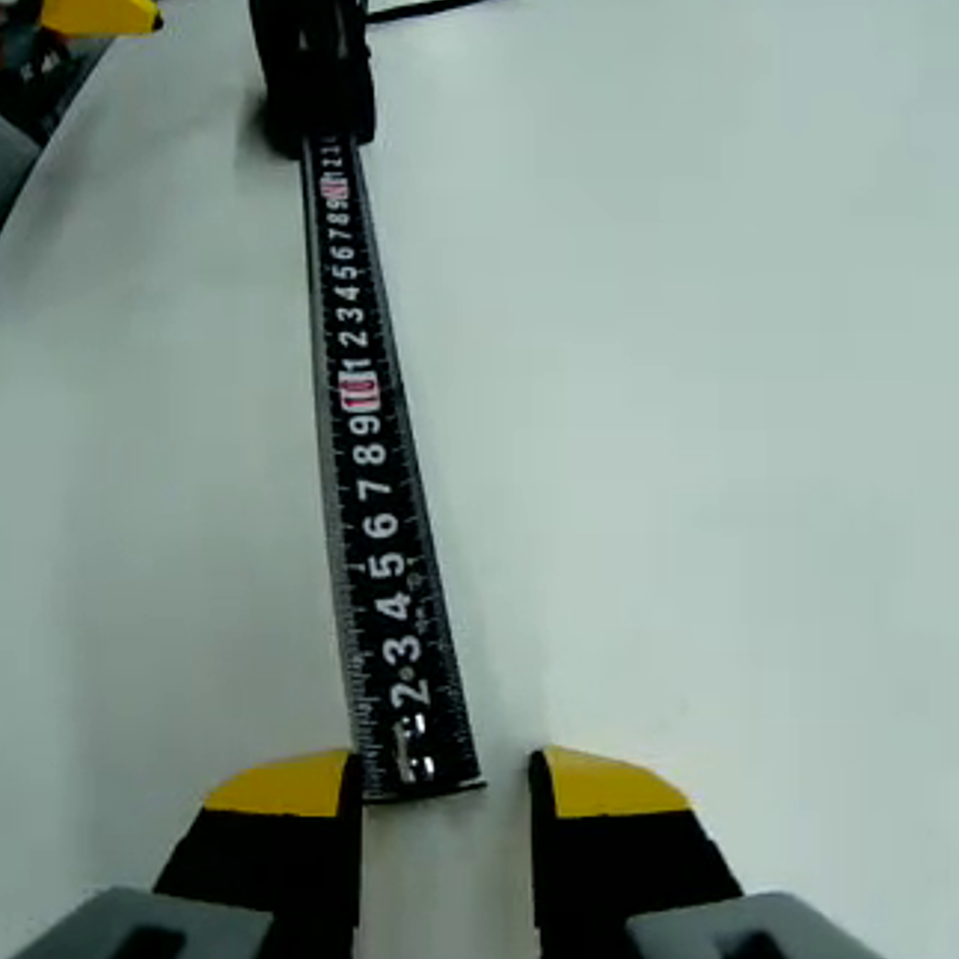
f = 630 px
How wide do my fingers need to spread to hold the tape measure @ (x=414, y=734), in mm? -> 23 mm.
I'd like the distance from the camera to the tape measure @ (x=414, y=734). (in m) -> 0.122 m.
